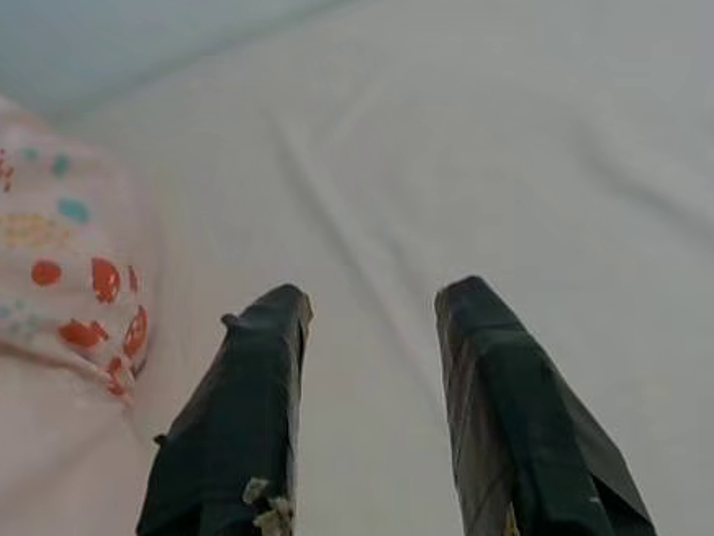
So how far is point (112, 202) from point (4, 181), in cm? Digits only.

10.2

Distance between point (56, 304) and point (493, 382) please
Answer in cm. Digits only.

36.2

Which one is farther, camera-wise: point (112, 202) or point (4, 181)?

point (112, 202)

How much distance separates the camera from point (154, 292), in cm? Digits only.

53.1

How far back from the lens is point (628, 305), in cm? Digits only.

40.9

